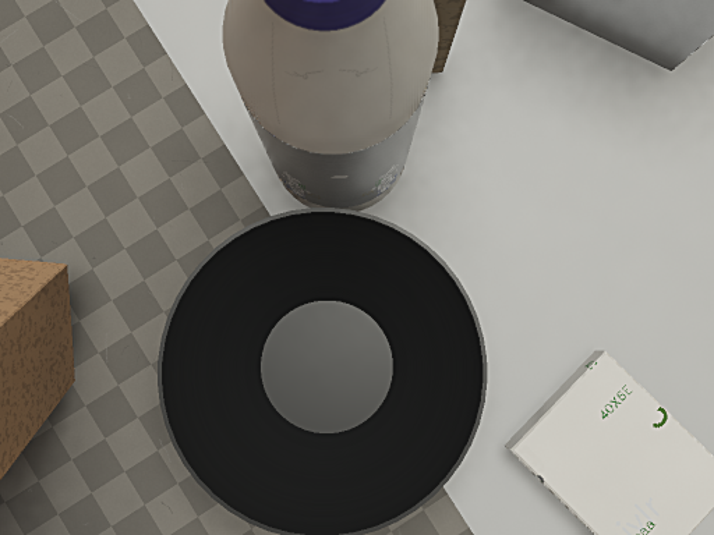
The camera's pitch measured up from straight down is 6°.
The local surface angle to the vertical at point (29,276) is 27°.
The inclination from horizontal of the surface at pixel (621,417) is 0°.
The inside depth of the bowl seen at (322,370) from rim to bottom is 3.9 centimeters.
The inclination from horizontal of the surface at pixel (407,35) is 66°.
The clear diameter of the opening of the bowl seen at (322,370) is 10.4 centimeters.
